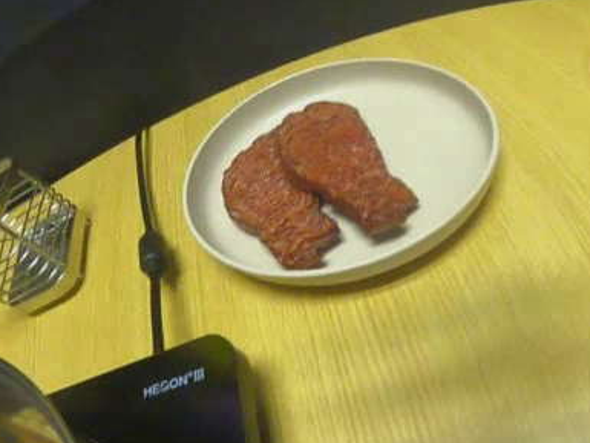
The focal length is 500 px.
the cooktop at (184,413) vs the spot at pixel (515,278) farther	The spot at pixel (515,278).
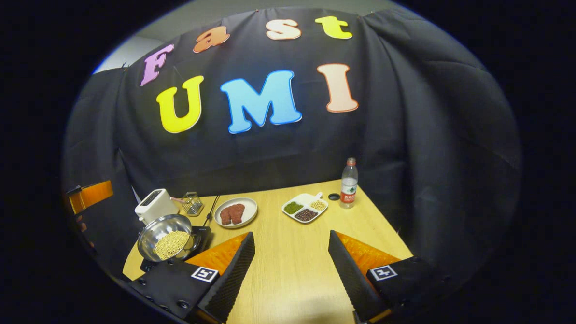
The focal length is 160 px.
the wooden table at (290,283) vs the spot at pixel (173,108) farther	The spot at pixel (173,108).
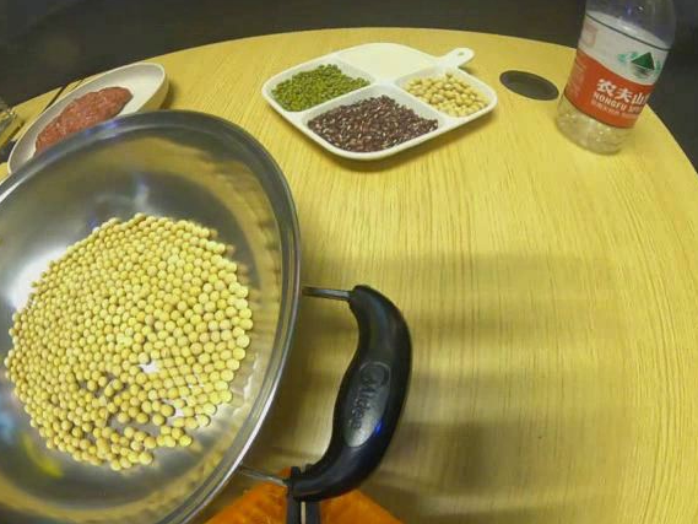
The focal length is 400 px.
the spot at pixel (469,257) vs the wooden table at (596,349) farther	The spot at pixel (469,257).
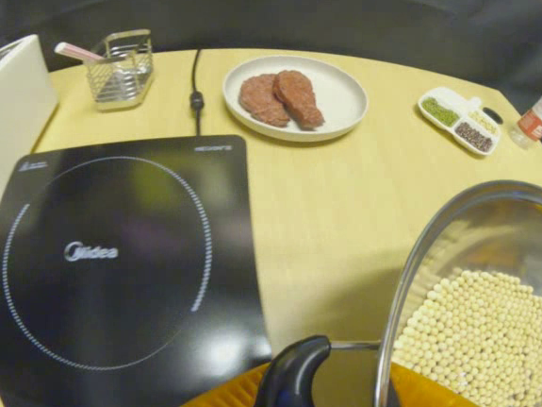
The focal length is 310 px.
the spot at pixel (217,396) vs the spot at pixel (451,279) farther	The spot at pixel (451,279).
